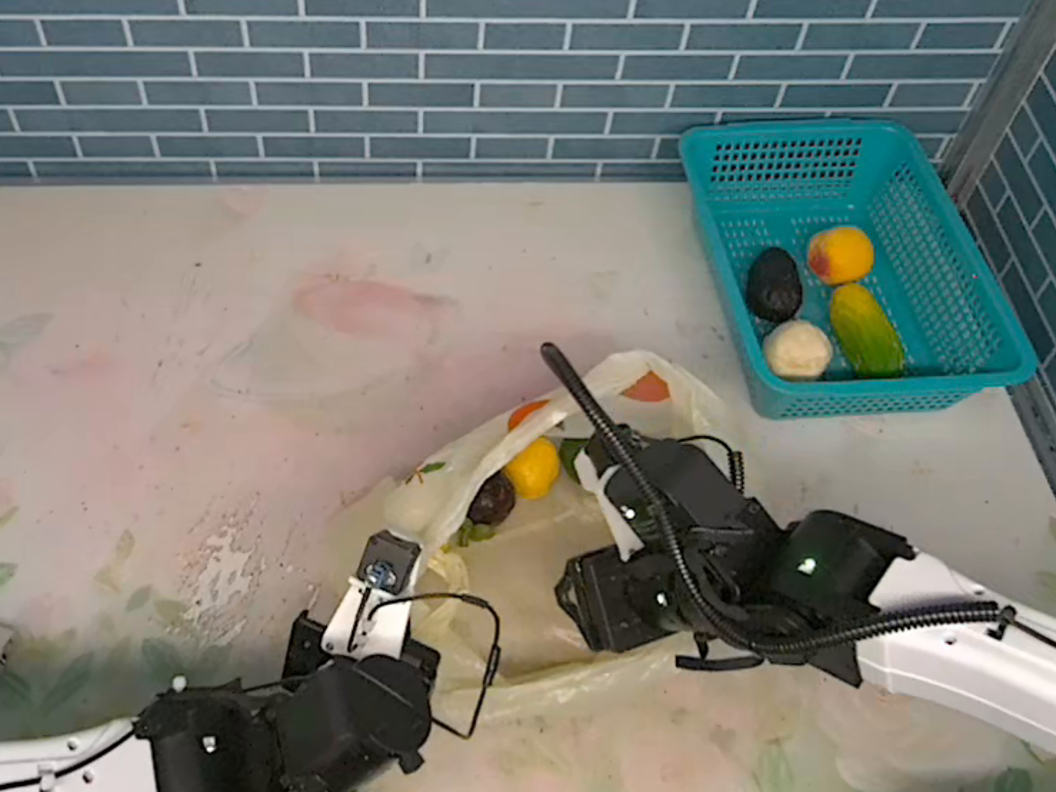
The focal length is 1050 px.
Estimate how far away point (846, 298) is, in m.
1.094
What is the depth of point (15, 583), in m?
0.927
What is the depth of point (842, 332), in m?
1.075
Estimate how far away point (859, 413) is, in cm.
102.2
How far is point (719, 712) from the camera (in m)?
0.859
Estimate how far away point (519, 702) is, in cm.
73.8
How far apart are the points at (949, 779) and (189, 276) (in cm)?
84.2
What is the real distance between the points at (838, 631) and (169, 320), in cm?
75.2
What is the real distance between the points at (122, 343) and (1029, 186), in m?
0.990
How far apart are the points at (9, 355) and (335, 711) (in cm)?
66.0
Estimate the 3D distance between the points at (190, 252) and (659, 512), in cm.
71.7
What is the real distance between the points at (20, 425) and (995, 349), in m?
0.947
